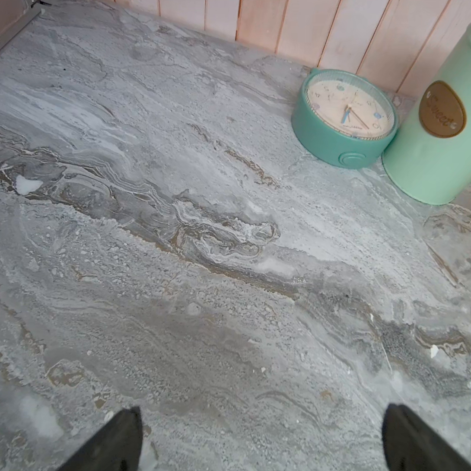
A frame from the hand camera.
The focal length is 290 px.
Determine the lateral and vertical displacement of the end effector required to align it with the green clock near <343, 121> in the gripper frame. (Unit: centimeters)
right: 9.1 cm, up: 6.3 cm

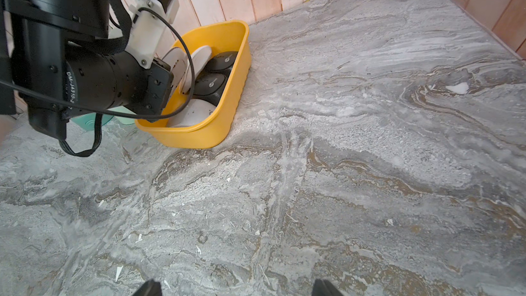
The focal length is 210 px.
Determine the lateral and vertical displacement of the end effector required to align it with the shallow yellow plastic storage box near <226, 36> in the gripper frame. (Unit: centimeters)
left: 2.8 cm, up: 11.7 cm

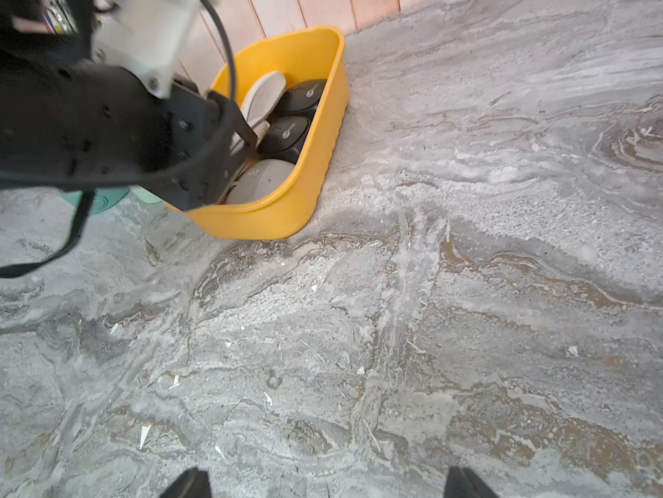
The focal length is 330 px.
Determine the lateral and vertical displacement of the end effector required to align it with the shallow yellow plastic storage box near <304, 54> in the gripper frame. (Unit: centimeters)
left: 3.4 cm, up: 14.9 cm

